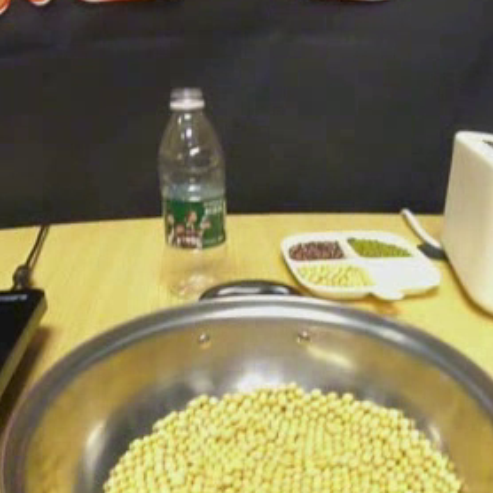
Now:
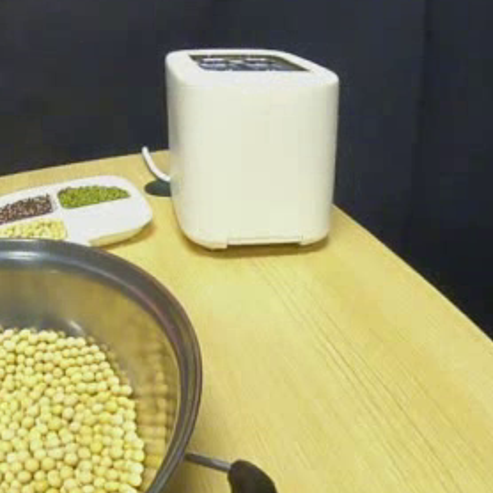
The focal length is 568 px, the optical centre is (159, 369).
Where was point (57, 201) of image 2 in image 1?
[348, 248]
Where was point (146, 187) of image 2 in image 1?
[420, 248]
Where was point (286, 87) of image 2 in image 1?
out of view
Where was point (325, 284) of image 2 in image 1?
out of view
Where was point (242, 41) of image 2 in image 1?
out of view
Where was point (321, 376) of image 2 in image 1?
out of view
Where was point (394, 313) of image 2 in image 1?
out of view
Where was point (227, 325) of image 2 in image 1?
out of view
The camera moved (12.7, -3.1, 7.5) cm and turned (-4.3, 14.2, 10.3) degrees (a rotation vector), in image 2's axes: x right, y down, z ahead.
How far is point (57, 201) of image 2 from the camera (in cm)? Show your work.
Same point in image 1: (348, 248)
Lens distortion: too large to triangulate
Depth by eye ≈ 53.1 cm
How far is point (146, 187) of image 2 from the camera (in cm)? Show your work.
Same point in image 1: (420, 248)
Lens distortion: too large to triangulate
Depth by eye ≈ 56.1 cm
